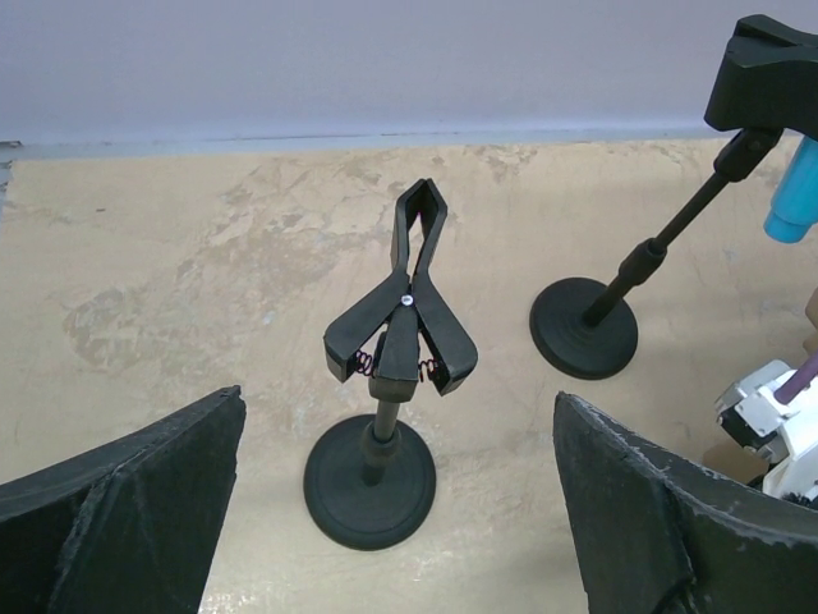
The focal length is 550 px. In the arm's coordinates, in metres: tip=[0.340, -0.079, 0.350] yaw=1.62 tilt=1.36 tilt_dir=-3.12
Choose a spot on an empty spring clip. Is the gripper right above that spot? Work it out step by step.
Empty spring clip: at (403, 320)
Going straight down, the gripper lands at: (365, 549)
Gap right in the image ≈ 0.002 m
Gap up in the image ≈ 0.037 m
Image right, in the arm's axes = (cos(yaw), sin(yaw)) = (cos(1.62), sin(1.62)) = (-0.049, 0.999)
Image up, in the arm's axes = (-sin(yaw), cos(yaw)) = (-0.999, -0.049)
Move = gap right · image right + gap up · image up = 0.002 · (-0.049, 0.999) + 0.037 · (-0.999, -0.049) = (-0.037, 0.000) m
Goal = tip + move = (0.340, -0.079) + (-0.037, 0.000) = (0.303, -0.079) m
Distance to move = √((-0.037)² + 0.000²) = 0.037 m
Lined up (within 0.02 m)? 0.037 ≥ 0.02, so no
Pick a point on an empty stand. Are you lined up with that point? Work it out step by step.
Empty stand: at (371, 473)
Going straight down, the gripper lands at: (365, 549)
Gap right in the image ≈ 0.001 m
Gap up in the image ≈ 0.055 m
Image right, in the arm's axes = (cos(yaw), sin(yaw)) = (cos(1.62), sin(1.62)) = (-0.049, 0.999)
Image up, in the arm's axes = (-sin(yaw), cos(yaw)) = (-0.999, -0.049)
Move = gap right · image right + gap up · image up = 0.001 · (-0.049, 0.999) + 0.055 · (-0.999, -0.049) = (-0.055, -0.002) m
Goal = tip + move = (0.340, -0.079) + (-0.055, -0.002) = (0.285, -0.081) m
Distance to move = √((-0.055)² + (-0.002)²) = 0.055 m
Lined up (within 0.02 m)? 0.055 ≥ 0.02, so no
